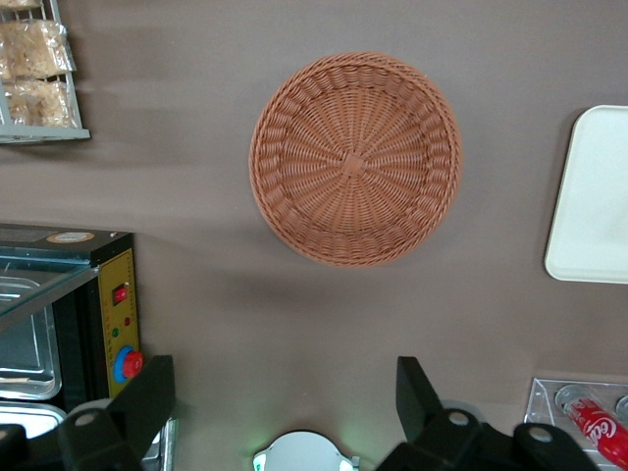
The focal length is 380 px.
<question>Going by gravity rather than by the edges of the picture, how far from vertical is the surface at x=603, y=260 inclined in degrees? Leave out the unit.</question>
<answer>90</answer>
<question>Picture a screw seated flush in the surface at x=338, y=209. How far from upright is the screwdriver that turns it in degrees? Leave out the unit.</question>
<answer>2</answer>
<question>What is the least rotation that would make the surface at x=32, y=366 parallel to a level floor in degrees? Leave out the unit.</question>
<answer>3</answer>
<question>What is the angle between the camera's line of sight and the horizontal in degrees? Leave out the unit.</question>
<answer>76</answer>
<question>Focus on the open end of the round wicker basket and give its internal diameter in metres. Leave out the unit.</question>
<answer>0.273</answer>
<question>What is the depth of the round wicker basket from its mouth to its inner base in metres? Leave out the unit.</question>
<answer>0.049</answer>
